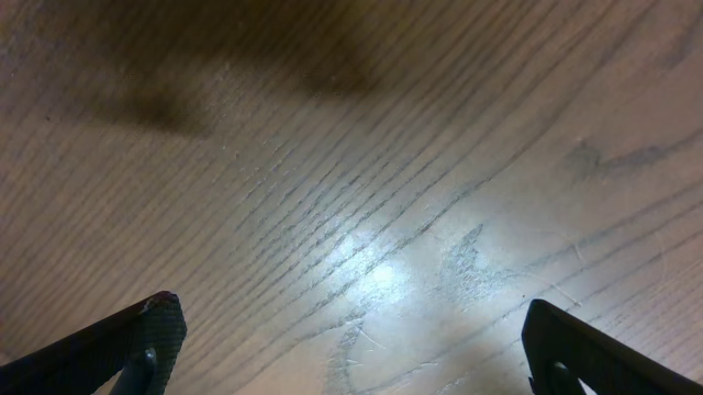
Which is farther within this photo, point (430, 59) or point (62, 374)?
point (430, 59)

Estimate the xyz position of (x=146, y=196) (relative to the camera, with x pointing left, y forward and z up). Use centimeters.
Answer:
(8.5, 15.0, 0.0)

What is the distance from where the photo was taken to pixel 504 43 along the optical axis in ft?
0.447

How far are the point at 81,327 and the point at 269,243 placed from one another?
10.4cm

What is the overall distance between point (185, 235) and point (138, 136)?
0.149 feet

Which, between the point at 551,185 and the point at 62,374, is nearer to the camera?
the point at 62,374

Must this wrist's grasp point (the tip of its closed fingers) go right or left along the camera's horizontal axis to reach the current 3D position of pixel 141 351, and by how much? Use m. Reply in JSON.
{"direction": "left", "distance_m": 0.046}

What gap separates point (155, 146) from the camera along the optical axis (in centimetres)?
14.2

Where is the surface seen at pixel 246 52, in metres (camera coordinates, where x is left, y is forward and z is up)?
(0.038, 0.132, 0.053)

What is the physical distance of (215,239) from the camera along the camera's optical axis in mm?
159

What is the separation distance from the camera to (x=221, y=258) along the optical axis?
16.2 cm

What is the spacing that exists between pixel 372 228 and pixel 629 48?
12.6 centimetres

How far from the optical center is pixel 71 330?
0.562 ft

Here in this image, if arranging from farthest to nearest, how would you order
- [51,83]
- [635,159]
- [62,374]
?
[635,159] → [51,83] → [62,374]

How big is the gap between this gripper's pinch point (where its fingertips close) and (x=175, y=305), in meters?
0.046

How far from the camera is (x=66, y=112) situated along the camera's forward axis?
13.5cm

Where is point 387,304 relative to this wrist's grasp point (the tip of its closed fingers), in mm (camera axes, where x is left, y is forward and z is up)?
(-20, 82, -19)

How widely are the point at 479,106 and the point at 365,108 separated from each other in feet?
0.153

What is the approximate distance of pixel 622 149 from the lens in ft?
0.509

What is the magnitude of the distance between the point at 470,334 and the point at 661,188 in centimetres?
11.4

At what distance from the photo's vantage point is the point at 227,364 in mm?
185

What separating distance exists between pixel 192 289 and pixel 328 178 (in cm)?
8.4

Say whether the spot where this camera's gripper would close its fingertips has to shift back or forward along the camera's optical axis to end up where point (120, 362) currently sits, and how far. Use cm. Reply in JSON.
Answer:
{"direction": "back", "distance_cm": 2.2}

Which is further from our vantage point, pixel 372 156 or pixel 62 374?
pixel 372 156

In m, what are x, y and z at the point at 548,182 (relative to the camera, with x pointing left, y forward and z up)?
(-0.090, 0.159, 0.006)

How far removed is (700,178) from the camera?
0.162 m

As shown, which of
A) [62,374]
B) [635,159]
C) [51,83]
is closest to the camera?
[62,374]
